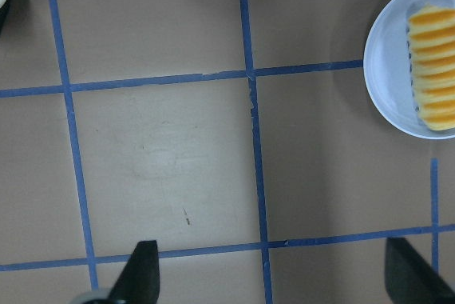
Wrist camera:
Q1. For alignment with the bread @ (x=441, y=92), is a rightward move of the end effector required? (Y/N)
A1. Y

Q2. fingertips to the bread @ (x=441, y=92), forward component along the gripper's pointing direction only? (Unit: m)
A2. About 0.299 meters along the axis.

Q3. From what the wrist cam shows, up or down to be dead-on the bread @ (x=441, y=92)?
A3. Up, in its own frame.

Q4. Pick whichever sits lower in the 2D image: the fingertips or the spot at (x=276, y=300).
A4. In the 2D image, the spot at (x=276, y=300) appears lower than the fingertips.

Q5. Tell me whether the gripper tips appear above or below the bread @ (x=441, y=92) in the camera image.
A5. The gripper tips appear below the bread @ (x=441, y=92) in the camera image.

